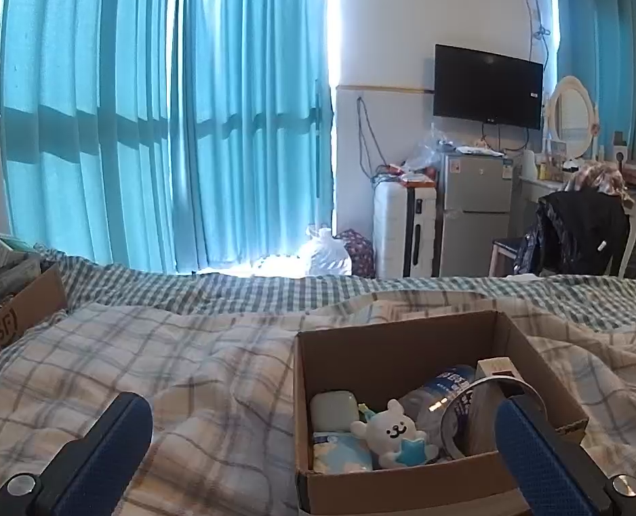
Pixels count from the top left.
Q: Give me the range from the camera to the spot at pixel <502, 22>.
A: 2.09 m
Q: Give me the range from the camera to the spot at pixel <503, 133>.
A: 2.30 m
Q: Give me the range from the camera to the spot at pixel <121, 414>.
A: 0.09 m
